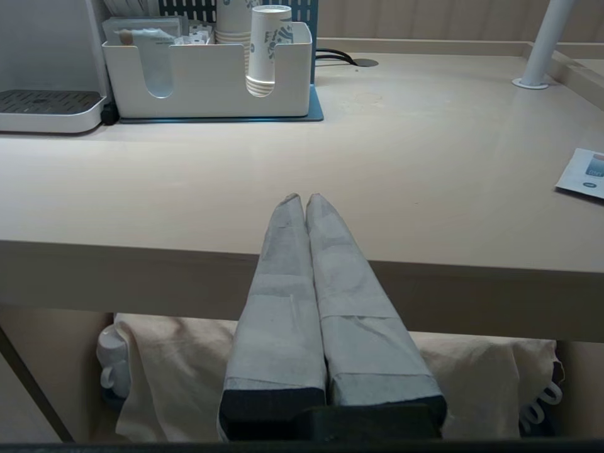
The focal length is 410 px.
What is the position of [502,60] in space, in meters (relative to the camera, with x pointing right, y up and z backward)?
(0.403, 0.335, -0.863)

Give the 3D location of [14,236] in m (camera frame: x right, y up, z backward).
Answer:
(-0.264, -0.009, -0.353)

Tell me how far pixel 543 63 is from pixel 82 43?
72.0 centimetres

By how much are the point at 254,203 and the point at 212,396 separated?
417 millimetres

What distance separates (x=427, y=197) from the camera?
436mm

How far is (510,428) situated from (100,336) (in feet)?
2.162

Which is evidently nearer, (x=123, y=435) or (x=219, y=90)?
(x=219, y=90)

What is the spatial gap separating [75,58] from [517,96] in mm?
682

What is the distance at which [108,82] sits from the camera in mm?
558

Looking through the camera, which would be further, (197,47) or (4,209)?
(197,47)

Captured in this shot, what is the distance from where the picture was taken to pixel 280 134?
1.798 ft

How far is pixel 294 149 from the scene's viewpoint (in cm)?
51.4

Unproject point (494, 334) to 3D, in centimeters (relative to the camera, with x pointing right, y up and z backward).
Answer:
(18.5, -10.5, -40.8)

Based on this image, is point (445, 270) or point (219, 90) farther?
point (219, 90)

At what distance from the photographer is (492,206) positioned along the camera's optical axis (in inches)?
16.76

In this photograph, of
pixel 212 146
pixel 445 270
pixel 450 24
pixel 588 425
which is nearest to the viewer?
pixel 445 270

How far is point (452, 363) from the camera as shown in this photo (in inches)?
24.90

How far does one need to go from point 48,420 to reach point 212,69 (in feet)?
1.788

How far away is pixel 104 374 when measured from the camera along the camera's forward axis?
0.635m

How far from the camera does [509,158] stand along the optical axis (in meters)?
0.511

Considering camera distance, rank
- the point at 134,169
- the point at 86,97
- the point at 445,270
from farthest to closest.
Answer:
the point at 86,97 > the point at 134,169 > the point at 445,270

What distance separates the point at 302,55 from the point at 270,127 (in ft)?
0.331

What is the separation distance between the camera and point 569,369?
673mm
